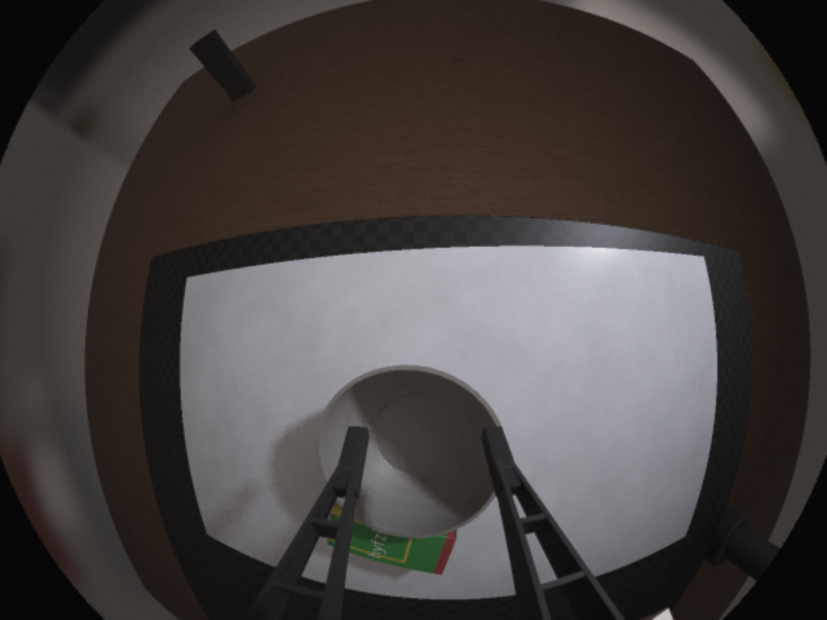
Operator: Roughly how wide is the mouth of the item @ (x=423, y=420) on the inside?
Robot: about 109 mm
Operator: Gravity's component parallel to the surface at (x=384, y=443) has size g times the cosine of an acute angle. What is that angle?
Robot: about 89°
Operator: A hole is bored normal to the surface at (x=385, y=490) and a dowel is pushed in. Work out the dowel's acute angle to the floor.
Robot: about 34°
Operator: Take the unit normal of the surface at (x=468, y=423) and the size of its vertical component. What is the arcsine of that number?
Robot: about 41°
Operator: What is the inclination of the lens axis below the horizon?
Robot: about 78°
